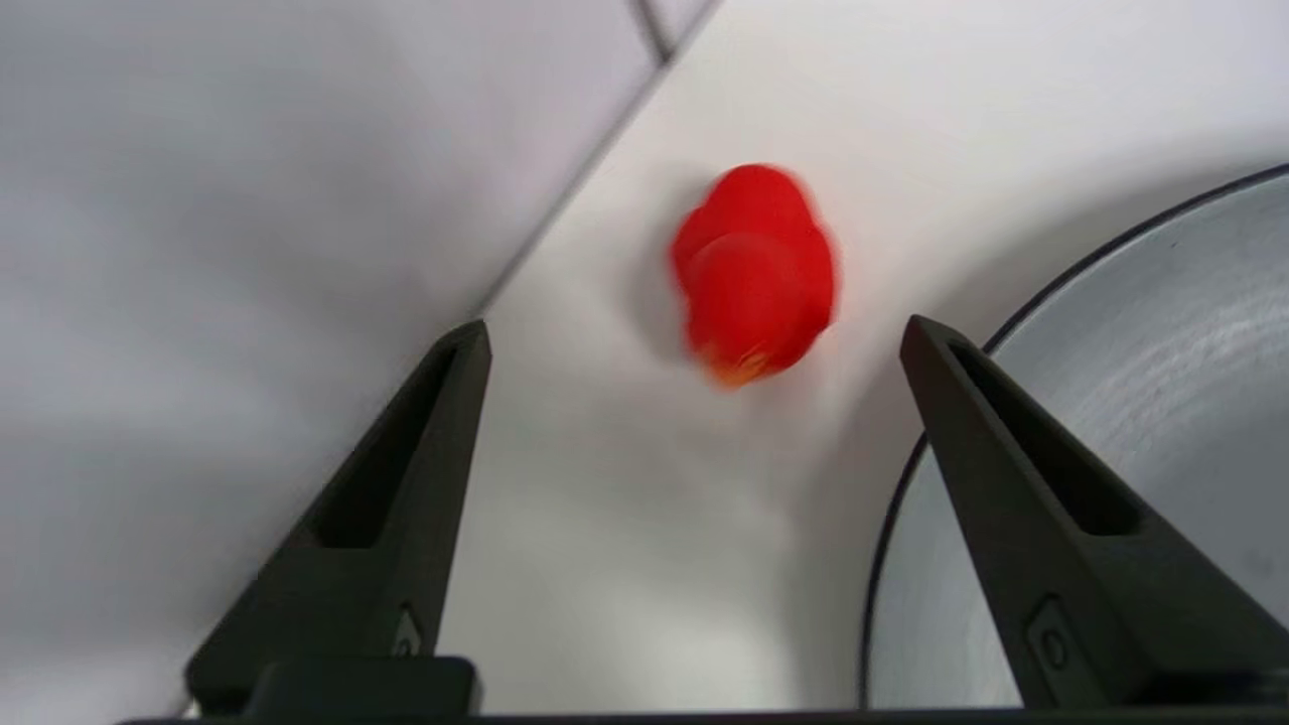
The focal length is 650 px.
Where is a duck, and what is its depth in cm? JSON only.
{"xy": [754, 272], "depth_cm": 14.2}
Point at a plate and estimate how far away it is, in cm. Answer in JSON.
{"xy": [1158, 423], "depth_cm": 14.5}
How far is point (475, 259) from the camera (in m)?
0.199
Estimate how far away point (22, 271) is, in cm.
11.3
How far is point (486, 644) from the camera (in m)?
0.189
